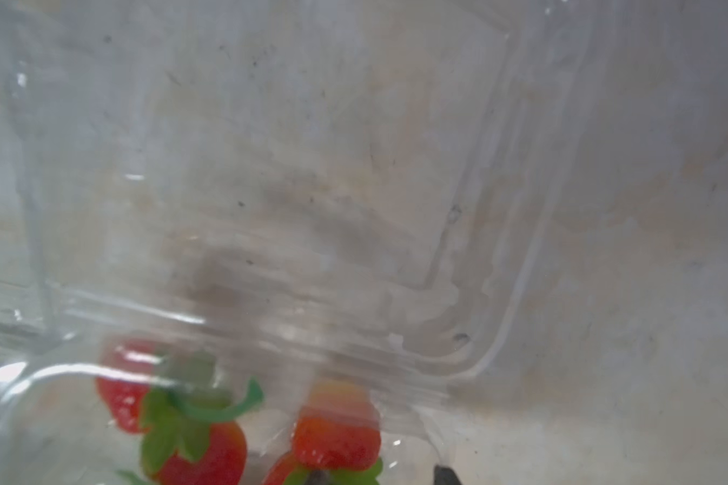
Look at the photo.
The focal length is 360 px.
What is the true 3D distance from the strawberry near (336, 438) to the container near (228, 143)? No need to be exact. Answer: 8cm
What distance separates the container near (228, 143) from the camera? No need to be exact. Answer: 10cm
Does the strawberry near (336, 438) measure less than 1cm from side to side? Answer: Nope
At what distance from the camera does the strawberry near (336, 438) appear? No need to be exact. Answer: 10cm
